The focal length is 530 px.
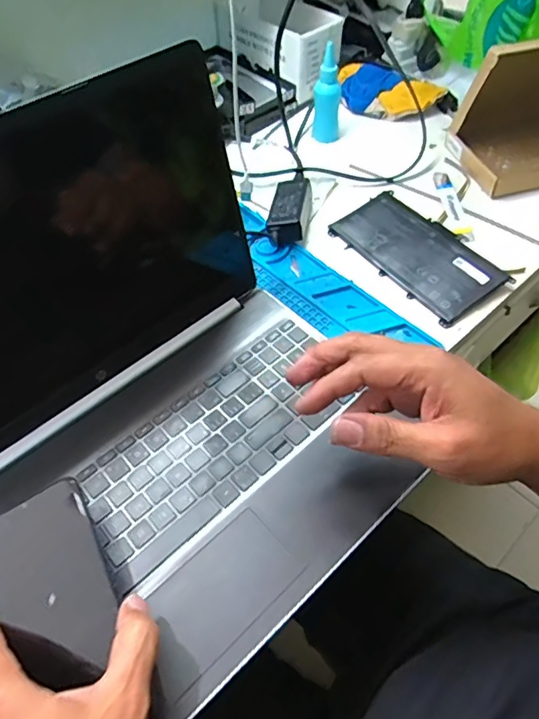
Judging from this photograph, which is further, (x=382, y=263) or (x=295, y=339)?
(x=382, y=263)

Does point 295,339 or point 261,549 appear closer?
point 261,549

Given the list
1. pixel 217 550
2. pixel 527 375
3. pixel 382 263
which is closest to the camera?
pixel 217 550

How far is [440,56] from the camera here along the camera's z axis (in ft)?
2.734

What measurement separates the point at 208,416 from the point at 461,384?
0.216 meters

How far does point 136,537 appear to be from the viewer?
1.283 feet

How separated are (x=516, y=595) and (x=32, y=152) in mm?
787

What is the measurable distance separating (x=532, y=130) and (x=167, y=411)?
2.168 ft

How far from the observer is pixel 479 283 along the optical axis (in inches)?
21.11

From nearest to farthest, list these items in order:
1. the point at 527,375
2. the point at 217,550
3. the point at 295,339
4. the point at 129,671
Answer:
1. the point at 129,671
2. the point at 217,550
3. the point at 295,339
4. the point at 527,375

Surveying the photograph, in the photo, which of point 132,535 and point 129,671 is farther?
point 132,535

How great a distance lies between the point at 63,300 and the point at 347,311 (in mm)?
431

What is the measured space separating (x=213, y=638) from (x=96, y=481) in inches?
5.84

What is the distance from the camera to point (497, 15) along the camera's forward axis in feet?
2.363

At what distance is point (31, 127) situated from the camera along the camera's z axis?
0.708 metres

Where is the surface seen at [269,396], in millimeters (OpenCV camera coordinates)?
(0, 32, 458)

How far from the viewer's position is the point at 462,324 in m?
0.516

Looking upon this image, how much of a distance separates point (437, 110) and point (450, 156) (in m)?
0.114

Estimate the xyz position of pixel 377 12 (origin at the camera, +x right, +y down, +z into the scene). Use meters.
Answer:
(0.201, -0.647, 0.951)

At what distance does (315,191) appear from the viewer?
663mm

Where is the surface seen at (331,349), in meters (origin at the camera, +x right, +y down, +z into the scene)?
(0.043, -0.007, 0.360)

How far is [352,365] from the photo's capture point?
0.336 m

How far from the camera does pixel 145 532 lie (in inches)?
15.48
